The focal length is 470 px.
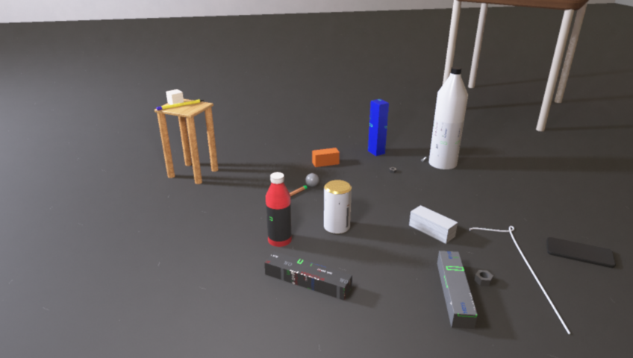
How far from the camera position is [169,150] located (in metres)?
1.395

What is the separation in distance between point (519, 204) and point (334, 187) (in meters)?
0.547

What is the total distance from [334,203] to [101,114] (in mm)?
1245

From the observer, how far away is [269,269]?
40.40 inches

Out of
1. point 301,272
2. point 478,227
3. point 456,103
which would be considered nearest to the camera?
point 301,272

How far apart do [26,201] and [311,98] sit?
1.184 meters

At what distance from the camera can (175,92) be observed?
1.359 metres

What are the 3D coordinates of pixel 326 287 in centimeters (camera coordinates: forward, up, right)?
(97.3, -22.4, 2.1)

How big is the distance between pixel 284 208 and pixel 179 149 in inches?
26.91

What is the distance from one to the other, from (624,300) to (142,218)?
113.4 centimetres

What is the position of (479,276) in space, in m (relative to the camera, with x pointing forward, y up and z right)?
(1.010, -0.209, 0.349)

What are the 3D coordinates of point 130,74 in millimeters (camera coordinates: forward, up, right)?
(2420, 538, -956)

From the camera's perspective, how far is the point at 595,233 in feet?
3.867

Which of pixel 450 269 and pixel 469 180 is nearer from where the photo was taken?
pixel 450 269

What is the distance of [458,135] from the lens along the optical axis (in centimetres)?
144.1

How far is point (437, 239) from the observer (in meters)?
1.155

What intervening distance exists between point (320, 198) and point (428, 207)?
0.299 metres

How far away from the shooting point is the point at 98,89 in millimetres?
2192

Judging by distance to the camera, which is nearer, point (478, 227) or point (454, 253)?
point (454, 253)

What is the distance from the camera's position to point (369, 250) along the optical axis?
111.8 cm

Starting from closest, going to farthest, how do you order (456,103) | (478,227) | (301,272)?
(301,272) < (478,227) < (456,103)

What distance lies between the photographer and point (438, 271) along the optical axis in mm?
1051

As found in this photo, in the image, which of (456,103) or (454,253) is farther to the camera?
(456,103)
